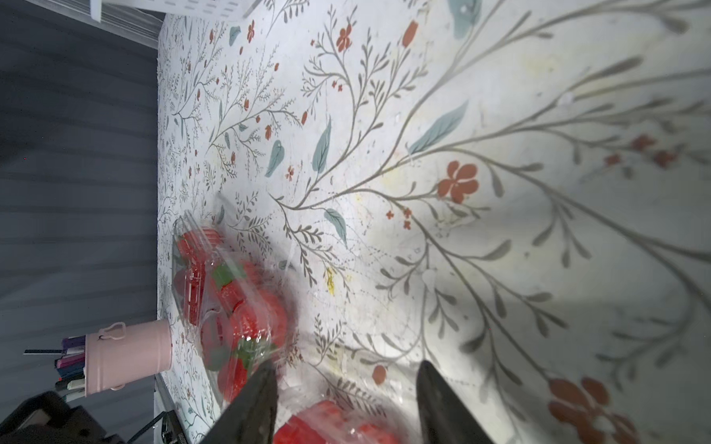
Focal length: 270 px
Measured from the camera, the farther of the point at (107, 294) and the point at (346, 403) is the point at (107, 294).
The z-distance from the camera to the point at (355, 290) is 15 cm.
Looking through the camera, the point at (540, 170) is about 9 cm away.
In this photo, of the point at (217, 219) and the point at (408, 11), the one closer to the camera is the point at (408, 11).
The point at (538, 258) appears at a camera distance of 9 cm.
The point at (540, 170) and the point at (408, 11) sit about 9 cm from each other.
